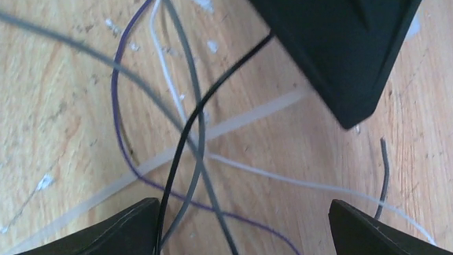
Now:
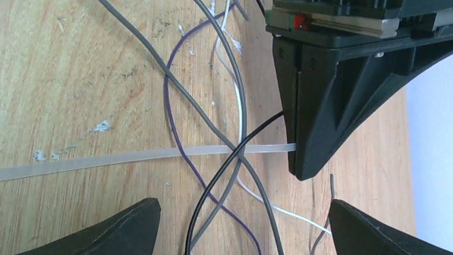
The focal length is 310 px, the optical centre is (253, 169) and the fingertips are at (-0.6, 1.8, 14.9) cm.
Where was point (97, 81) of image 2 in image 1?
[23, 137]
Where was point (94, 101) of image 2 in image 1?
[26, 159]
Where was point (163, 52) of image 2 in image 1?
[93, 66]
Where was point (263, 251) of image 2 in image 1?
[300, 245]
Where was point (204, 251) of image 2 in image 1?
out of view
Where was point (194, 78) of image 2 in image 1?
[146, 77]
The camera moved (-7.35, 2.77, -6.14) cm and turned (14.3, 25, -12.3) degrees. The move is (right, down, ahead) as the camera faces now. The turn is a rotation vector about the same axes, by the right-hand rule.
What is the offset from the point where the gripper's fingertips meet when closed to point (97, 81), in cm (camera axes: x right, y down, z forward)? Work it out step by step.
In image 1: (23, 137)
Lens distortion: small
Without the rotation = (23, 137) rotated by (-14.3, -25, 12.3) degrees = (-290, 120)
Shift in x = -290 − 97 = -387 px
Pixels from centre = -290 − 253 = -543 px
Depth = (focal length × move right − pixels from centre × move ahead) / shift = (310 × (-7.35) − (-543) × (-6.14)) / (-387) = (-2278.5 − 3334.02) / (-387) = -5612.52 / (-387) = 14.5 cm
Right of the camera = (x − centre x) × depth / focal length = (97 − 253) × 14.5 / 310 = -7.3 cm
Down from the camera = (y − centre y) × depth / focal length = (81 − 169) × 14.5 / 310 = -4.1 cm
From the fingertips = (right, down, depth) − fingertips = (-7.3, -4.1, 14.5) − (-0.6, 1.8, 14.9) = (-6.7, -5.9, -0.4) cm
Between the fingers? no
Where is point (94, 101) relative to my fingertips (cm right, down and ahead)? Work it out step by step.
In image 1: (26, 159)
Lens distortion: small
Without the rotation = (26, 159) rotated by (-14.3, -25, 12.3) degrees = (-306, 155)
Shift in x = -306 − 94 = -400 px
Pixels from centre = -306 − 253 = -559 px
Depth = (focal length × move right − pixels from centre × move ahead) / shift = (310 × (-7.35) − (-559) × (-6.14)) / (-400) = (-2278.5 − 3432.26) / (-400) = -5710.76 / (-400) = 14.3 cm
Right of the camera = (x − centre x) × depth / focal length = (94 − 253) × 14.3 / 310 = -7.3 cm
Down from the camera = (y − centre y) × depth / focal length = (101 − 169) × 14.3 / 310 = -3.1 cm
From the fingertips = (right, down, depth) − fingertips = (-7.3, -3.1, 14.3) − (-0.6, 1.8, 14.9) = (-6.7, -4.9, -0.6) cm
Between the fingers? no
